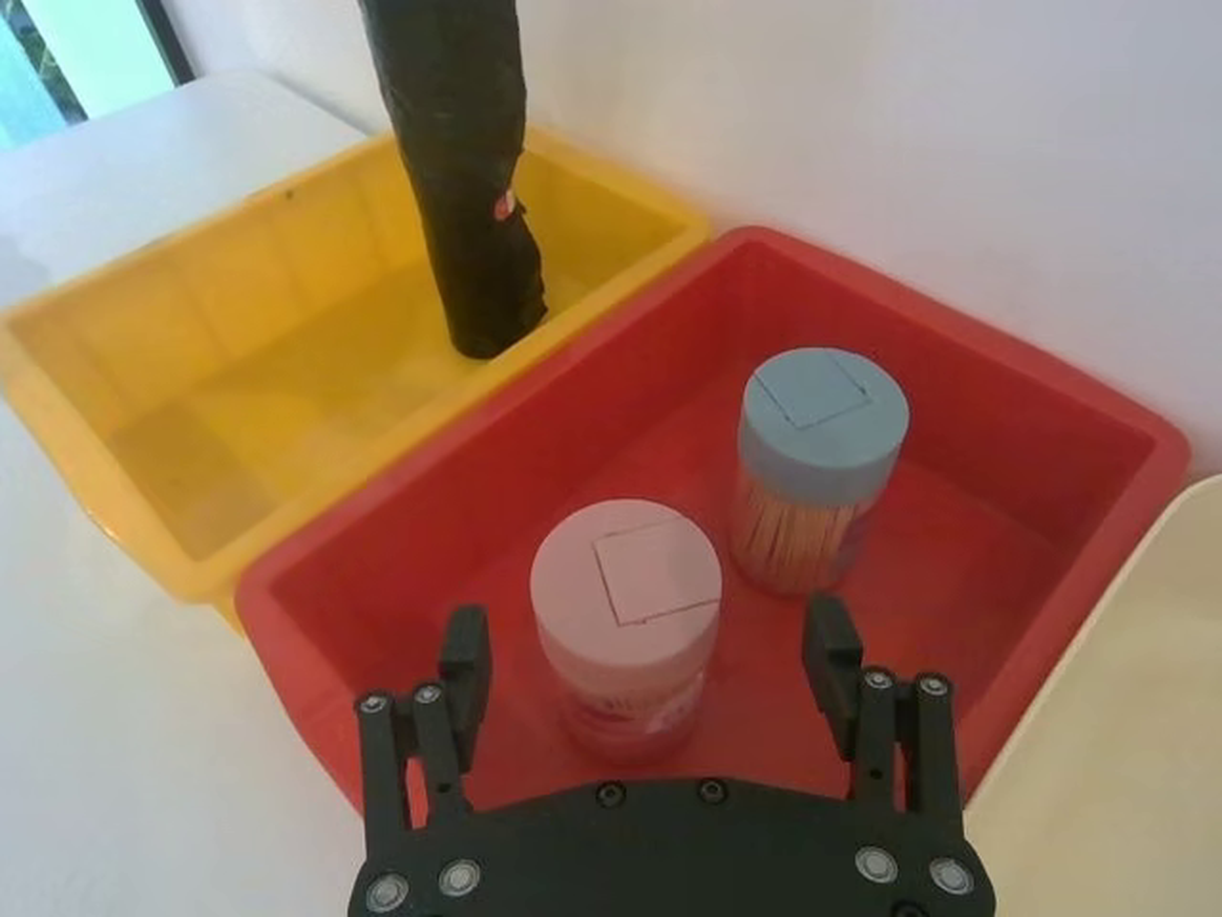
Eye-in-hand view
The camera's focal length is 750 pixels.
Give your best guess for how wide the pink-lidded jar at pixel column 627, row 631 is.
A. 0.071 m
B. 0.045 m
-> B
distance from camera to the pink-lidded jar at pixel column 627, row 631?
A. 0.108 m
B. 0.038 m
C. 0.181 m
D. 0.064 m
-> C
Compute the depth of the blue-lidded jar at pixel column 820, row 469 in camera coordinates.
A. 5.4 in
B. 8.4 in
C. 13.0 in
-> B
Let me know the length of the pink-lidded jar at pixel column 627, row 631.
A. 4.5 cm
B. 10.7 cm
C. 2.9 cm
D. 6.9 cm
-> D
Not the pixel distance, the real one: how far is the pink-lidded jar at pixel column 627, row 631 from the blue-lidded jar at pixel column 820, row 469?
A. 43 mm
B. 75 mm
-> B
